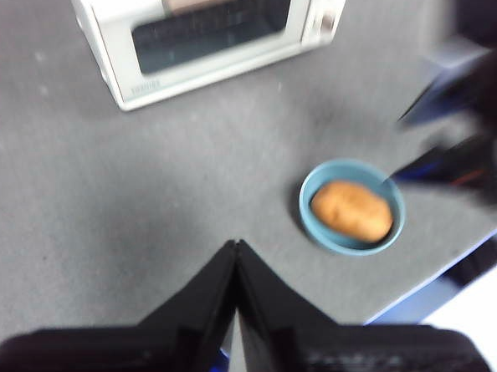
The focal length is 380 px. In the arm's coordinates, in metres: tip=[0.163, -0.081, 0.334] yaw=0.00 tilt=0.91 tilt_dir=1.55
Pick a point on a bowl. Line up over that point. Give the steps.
Bowl: pixel (341, 169)
Going straight down, the gripper lands at: (230, 368)
Offset right in the image ≈ 0.140 m
Offset up in the image ≈ 0.221 m
Image right, in the arm's axes = (cos(yaw), sin(yaw)) = (cos(0.00), sin(0.00)) = (1.000, 0.000)
Image up, in the arm's axes = (-sin(yaw), cos(yaw)) = (0.000, 1.000)
Move = offset right * image right + offset up * image up = 0.140 * (1.000, 0.000) + 0.221 * (0.000, 1.000) = (0.140, 0.221) m
New position = tip + move = (0.163, -0.081) + (0.140, 0.221) = (0.303, 0.140) m
Distance to move = sqrt(0.140^2 + 0.221^2) = 0.262 m
Lined up already (within 0.02 m)? 0.262 >= 0.02, so no
